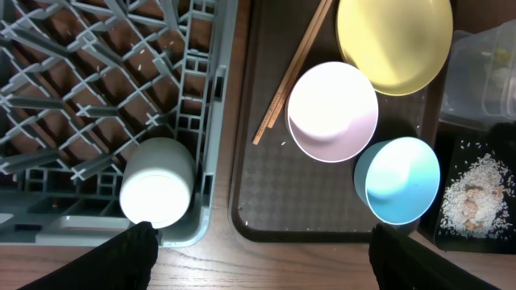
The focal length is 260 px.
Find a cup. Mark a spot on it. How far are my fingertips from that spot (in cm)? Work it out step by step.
Where the fingertips would meet: pixel (257, 238), depth ≈ 9.5 cm
Cup: pixel (157, 189), depth ≈ 21.8 cm
Forward = object depth - fingertip depth = 21.8 - 9.5 = 12.3 cm
Right of the fingertips ≈ -8.5 cm
Down from the fingertips ≈ 0.3 cm
Straight-line distance = √(forward² + right² + down²) = √(12.3² + (-8.5)² + 0.3²) = 15.0 cm
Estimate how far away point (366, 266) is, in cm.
40.6
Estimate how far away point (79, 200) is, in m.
0.28
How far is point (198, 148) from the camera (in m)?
0.31
